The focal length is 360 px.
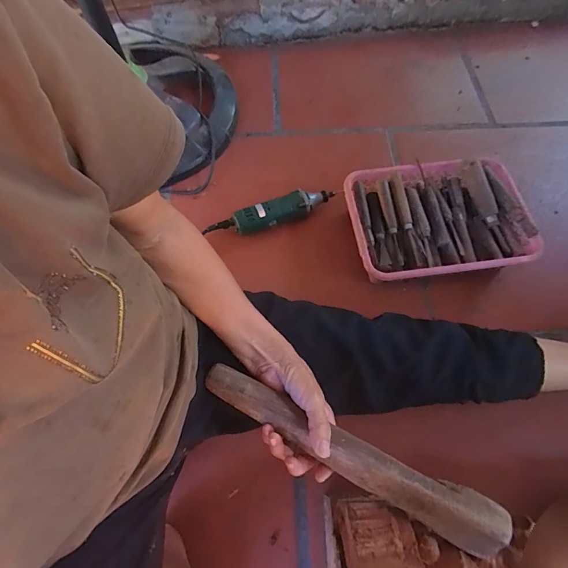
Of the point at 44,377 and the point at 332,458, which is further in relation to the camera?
the point at 332,458

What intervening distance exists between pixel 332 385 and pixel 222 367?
5.55 inches

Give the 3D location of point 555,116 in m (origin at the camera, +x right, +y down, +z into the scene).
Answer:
(0.696, -0.428, 0.925)

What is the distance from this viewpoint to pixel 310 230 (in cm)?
72.9

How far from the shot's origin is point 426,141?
861mm

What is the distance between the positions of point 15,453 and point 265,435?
237 mm

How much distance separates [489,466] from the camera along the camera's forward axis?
55.0cm

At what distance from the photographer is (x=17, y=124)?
0.554ft

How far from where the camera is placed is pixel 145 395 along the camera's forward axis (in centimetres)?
29.4

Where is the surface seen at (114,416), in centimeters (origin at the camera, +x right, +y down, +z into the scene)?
(-12.8, 10.0, 27.3)

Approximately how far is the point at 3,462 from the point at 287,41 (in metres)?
1.120

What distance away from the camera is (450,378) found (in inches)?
18.16

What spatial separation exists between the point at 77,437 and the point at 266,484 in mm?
377

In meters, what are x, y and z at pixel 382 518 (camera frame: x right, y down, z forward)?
(0.102, 0.243, 0.374)

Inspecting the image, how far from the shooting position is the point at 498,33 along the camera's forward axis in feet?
3.281

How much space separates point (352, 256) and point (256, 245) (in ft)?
0.626

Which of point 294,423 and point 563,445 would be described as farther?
point 563,445

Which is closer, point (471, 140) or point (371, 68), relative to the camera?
point (471, 140)

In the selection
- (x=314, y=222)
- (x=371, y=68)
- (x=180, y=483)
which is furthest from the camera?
(x=371, y=68)

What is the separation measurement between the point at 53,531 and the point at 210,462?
35.0cm

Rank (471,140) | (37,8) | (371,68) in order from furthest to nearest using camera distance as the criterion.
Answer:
1. (371,68)
2. (471,140)
3. (37,8)

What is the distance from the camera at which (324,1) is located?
3.159 feet

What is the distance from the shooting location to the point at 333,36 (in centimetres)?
99.9
